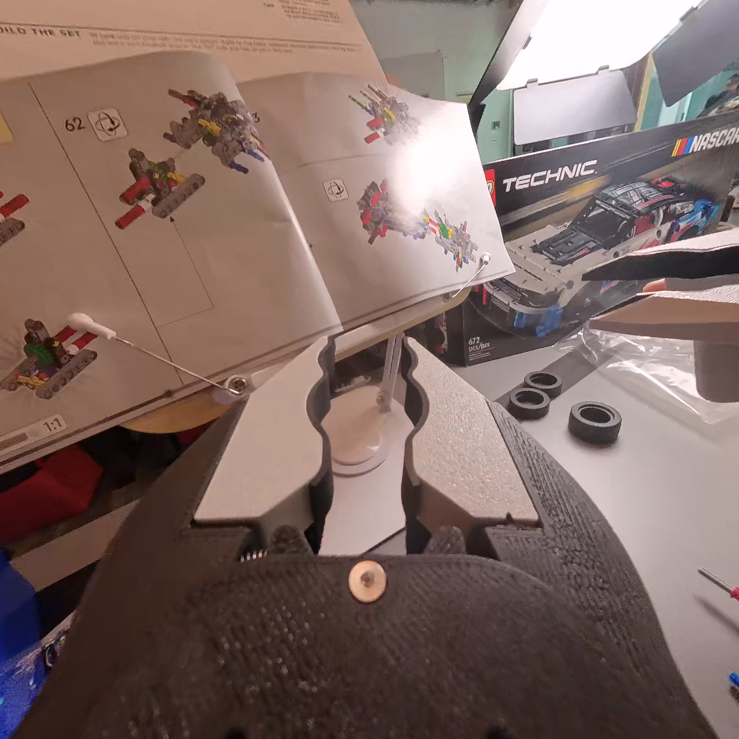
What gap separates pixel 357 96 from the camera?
0.824 feet

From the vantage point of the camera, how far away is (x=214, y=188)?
0.196m

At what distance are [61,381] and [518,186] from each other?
462 millimetres

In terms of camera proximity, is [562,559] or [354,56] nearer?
[562,559]

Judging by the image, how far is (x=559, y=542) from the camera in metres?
0.060

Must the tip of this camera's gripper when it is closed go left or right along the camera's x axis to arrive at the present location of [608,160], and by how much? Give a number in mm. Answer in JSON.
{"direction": "right", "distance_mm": 288}

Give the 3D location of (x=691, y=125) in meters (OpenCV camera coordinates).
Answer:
(0.387, -0.292, 0.372)

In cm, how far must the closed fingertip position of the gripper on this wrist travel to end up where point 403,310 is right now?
11.3

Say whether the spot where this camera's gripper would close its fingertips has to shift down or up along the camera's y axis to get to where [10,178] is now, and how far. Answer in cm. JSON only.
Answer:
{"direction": "up", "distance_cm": 8.8}

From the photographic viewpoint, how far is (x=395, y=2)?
3.531 meters

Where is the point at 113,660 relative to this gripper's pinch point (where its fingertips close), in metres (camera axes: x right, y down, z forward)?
(-0.036, 0.056, -0.108)

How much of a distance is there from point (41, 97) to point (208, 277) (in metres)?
0.122

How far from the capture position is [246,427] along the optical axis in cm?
8.5

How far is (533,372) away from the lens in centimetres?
40.8

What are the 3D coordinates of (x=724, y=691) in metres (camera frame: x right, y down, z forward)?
(0.186, 0.168, 0.162)

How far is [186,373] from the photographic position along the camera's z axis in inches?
7.48

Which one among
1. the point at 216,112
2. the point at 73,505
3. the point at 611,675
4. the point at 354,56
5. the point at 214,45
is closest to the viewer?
the point at 611,675

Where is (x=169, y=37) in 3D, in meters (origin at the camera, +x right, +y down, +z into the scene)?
(-0.138, -0.229, 0.214)

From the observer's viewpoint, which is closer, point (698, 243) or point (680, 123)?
point (698, 243)

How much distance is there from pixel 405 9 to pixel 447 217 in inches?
205.32

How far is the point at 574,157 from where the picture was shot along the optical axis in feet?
1.204

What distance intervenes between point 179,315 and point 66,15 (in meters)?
0.198

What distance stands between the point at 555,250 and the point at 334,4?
0.355 meters

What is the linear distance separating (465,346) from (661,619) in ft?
1.082

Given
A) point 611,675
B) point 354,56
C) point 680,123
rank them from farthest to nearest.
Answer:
point 680,123 → point 354,56 → point 611,675

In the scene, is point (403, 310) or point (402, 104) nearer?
point (403, 310)

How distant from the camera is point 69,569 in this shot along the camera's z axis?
29.4 cm
